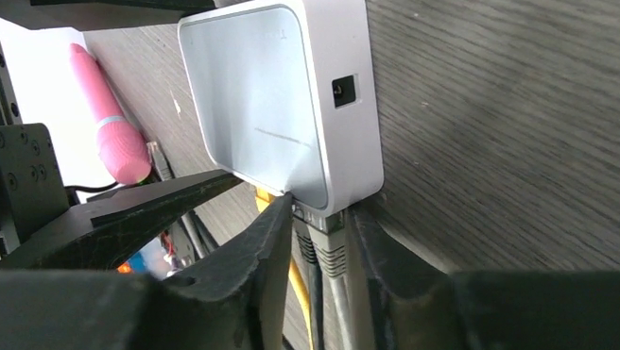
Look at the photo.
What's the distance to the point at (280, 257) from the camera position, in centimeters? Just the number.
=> 10.8
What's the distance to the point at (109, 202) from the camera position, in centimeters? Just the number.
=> 17.1
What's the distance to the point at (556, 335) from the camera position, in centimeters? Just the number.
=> 3.0
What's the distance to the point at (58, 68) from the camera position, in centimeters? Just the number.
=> 59.6
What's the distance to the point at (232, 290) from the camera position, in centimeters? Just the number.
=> 6.8
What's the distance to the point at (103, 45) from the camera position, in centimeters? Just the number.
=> 44.4
